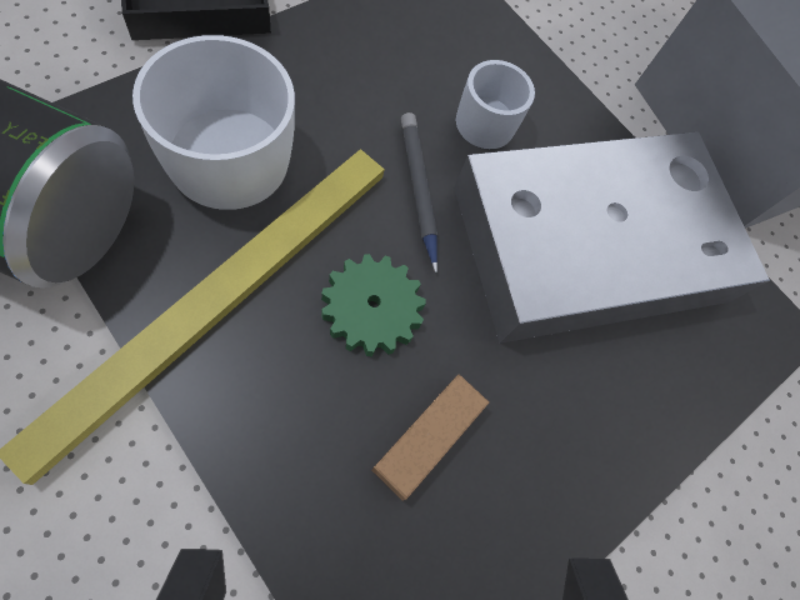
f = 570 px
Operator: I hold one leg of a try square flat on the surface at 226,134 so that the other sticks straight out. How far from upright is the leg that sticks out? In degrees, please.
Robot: 0°
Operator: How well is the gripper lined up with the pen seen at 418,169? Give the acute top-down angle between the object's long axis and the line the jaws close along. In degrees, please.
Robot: 80°
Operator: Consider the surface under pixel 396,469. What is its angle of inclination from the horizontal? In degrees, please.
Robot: 0°
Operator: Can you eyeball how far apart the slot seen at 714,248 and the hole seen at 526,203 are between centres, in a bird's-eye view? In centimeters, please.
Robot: 9.0 centimeters
